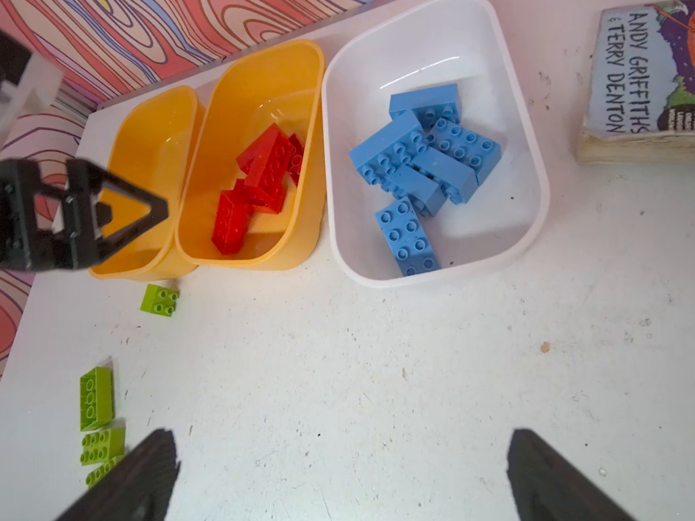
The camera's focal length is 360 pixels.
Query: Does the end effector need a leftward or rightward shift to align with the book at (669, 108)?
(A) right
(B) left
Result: A
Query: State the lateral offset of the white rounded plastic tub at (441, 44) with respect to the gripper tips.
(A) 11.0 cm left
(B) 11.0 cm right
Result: B
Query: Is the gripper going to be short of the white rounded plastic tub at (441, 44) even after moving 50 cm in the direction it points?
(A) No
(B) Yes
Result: A
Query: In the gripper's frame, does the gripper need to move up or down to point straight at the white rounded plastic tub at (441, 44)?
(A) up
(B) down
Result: A
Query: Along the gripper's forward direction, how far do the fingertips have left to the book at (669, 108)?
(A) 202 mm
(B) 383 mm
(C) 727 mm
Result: A
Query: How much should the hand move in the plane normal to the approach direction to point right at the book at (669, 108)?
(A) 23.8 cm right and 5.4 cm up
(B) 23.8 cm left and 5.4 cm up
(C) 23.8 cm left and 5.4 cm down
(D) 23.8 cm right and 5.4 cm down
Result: A
